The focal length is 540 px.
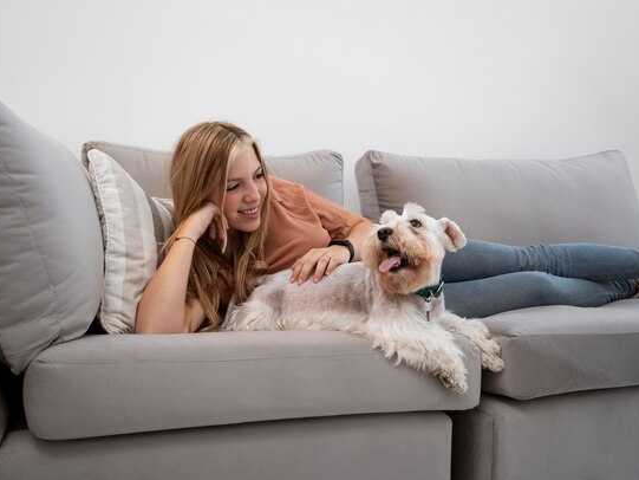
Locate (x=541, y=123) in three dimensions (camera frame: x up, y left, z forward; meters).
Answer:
(0.67, -1.27, 3.12)

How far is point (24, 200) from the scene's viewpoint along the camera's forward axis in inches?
43.1

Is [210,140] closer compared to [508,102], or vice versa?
[210,140]

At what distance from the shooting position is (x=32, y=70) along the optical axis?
2.22m

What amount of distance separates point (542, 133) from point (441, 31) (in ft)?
2.75

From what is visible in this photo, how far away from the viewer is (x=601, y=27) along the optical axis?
319 centimetres

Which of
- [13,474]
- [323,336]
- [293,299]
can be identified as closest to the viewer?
[13,474]

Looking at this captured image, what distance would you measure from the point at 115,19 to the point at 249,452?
6.42 feet

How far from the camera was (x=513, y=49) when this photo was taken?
3039mm

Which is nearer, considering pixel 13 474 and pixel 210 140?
pixel 13 474

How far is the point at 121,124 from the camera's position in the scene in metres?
2.37

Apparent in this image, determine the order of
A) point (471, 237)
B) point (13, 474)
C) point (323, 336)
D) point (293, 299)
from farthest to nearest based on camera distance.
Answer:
point (471, 237)
point (293, 299)
point (323, 336)
point (13, 474)

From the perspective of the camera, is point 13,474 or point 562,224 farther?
point 562,224

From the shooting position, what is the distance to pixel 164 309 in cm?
140

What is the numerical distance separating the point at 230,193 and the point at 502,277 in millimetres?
986

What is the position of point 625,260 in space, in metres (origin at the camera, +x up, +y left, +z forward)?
(-0.08, -1.16, 2.08)

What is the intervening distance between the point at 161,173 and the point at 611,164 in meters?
2.18

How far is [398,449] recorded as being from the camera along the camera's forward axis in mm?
1360

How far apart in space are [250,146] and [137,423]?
34.5 inches

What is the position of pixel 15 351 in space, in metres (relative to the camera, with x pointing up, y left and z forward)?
(-0.23, 0.63, 1.11)

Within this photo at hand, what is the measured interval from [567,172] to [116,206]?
6.91ft

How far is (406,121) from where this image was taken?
2.87 metres

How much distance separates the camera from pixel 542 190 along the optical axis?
2503mm
